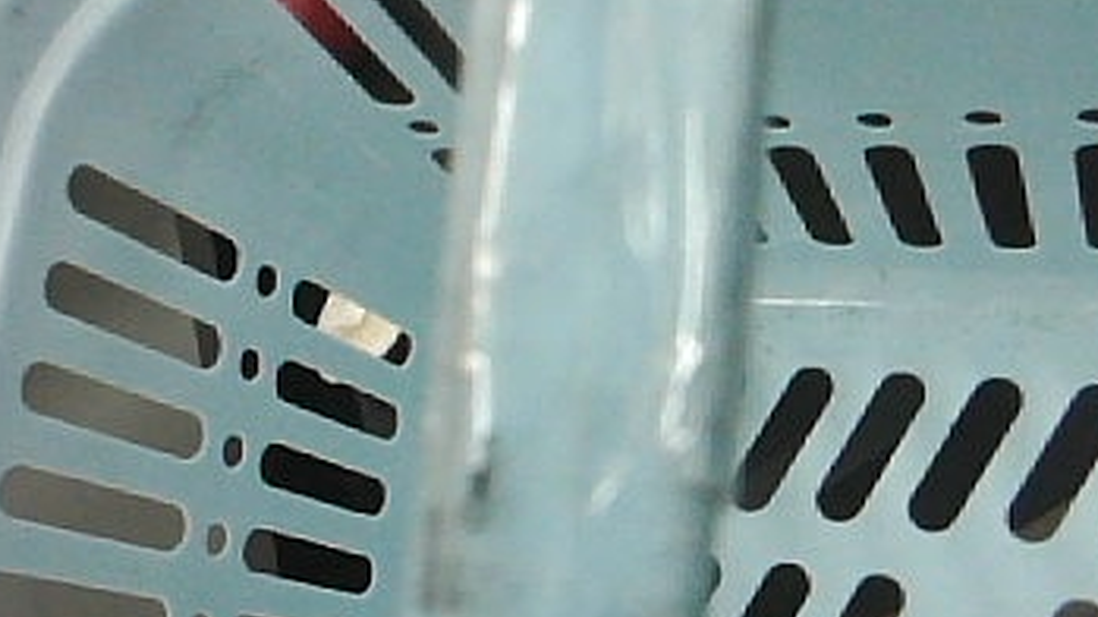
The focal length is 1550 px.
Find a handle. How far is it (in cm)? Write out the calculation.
Pixel: (586, 294)
Edges: (433, 398), (730, 432)
Span in pixels = √((730 - 433)² + (432 - 398)²) = 299 px
Actual span ≈ 1.5 cm
Distance = focal length × actual span / span in pixels = 1550 × 1.5 / 299 = 7.8 cm
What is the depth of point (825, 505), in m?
0.324
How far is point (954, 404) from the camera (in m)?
0.313
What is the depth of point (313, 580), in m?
0.349
